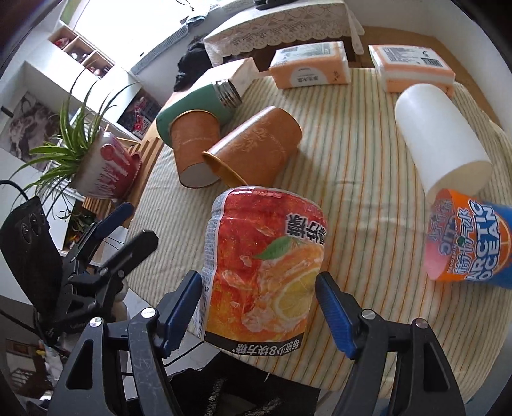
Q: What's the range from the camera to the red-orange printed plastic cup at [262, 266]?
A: approx. 3.9 inches
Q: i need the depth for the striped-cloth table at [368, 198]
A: approx. 6.3 inches
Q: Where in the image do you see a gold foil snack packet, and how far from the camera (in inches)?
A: not in this picture
